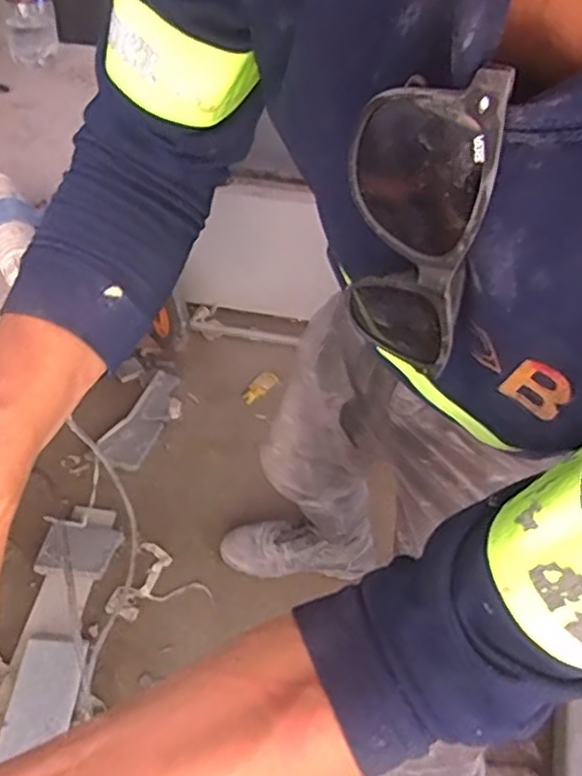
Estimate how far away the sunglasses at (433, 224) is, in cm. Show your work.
Edge pixels: (488, 66), (413, 367)
Real size ≈ 11.5 cm
Size in the image = √((488 − 413)² + (367 − 66)²) = 310 px
Focal length ≈ 660 px
Depth = focal length × real size / size in the image = 660 × 11.5 / 310 = 24.5 cm
